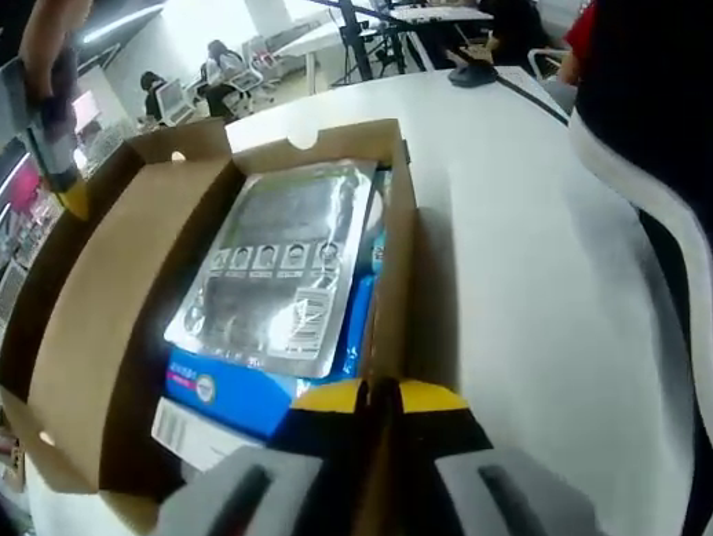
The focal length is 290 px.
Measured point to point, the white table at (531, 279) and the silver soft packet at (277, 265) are 0.177 metres apart.
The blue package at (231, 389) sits 0.138 metres from the camera.
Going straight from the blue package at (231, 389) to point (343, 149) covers 0.184 metres.
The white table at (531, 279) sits 0.185 metres from the camera.
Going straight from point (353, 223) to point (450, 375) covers 0.113 metres.
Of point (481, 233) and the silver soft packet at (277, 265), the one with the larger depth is point (481, 233).
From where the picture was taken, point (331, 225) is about 0.182 metres away.
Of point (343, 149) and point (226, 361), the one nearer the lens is point (226, 361).
